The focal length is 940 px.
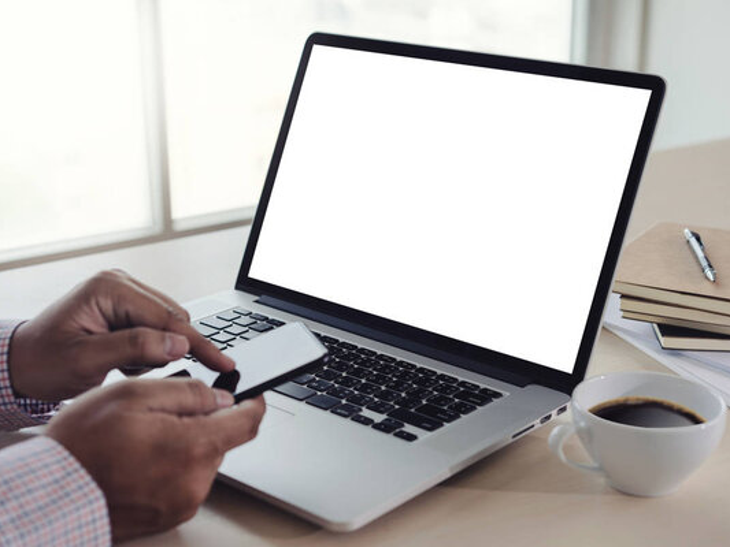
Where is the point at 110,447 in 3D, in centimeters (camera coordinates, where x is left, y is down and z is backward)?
(17, 11, -62)

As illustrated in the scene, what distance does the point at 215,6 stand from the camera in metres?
3.37

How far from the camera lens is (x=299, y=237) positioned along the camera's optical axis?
3.38 ft

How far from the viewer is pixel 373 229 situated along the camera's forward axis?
3.20 ft

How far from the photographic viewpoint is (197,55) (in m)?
3.38

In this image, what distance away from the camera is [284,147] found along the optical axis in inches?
42.5

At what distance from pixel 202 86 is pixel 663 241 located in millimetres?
2619

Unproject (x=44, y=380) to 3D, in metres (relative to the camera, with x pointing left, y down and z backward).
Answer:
(0.26, 0.09, -0.77)

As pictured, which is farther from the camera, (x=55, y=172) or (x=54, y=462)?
(x=55, y=172)

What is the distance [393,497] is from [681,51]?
3.79 m

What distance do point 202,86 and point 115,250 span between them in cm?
220

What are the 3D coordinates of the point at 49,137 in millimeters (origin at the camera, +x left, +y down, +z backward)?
(1058, -458, -3170)

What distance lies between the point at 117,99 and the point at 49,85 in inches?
9.2

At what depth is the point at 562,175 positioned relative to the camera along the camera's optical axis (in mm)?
847

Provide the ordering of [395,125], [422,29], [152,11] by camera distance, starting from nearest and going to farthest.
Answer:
[395,125] → [152,11] → [422,29]

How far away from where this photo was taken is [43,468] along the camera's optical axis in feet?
2.01

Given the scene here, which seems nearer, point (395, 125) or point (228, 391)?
point (228, 391)

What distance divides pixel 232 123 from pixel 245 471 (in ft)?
10.0

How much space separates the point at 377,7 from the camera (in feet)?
12.6

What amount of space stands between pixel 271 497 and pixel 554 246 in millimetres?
341

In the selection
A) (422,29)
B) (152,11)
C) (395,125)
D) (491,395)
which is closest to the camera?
(491,395)

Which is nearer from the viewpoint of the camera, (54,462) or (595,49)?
(54,462)

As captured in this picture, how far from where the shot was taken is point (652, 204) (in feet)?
4.86
